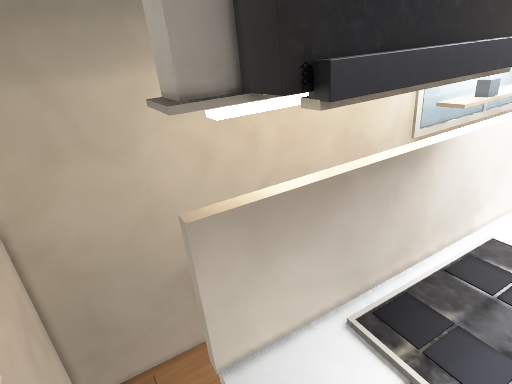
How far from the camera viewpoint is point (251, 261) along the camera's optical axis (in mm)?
884

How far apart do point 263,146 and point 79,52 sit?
1.048 metres

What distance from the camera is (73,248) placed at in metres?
1.578

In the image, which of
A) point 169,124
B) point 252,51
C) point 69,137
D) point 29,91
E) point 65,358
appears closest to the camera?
point 252,51

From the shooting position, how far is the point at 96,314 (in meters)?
1.745

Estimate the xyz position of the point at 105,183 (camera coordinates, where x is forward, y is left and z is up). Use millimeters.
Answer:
(1556, 749, 42)

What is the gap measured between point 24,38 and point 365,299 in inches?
66.08

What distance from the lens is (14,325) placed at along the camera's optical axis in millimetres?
1277

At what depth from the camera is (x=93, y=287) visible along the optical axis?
169.0cm

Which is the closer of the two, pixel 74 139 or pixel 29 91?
pixel 29 91

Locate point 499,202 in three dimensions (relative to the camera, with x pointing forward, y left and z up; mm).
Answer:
(1544, -1203, -52)

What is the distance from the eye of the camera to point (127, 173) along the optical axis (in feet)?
5.223

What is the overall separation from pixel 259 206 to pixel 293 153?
1.282 meters

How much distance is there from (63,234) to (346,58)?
1526 millimetres

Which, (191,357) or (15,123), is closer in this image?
(15,123)

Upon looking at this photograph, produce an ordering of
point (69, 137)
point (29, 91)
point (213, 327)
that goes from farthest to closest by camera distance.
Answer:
point (69, 137), point (29, 91), point (213, 327)

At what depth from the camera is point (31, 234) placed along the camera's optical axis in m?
1.467

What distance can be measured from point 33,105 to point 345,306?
150.7 cm

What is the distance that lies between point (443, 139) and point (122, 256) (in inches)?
64.09

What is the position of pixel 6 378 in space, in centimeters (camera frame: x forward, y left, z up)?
(108.2, 86.4, -64.6)

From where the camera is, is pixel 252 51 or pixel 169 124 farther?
pixel 169 124

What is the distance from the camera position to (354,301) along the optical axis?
3.863 feet

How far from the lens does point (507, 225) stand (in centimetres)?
153.8
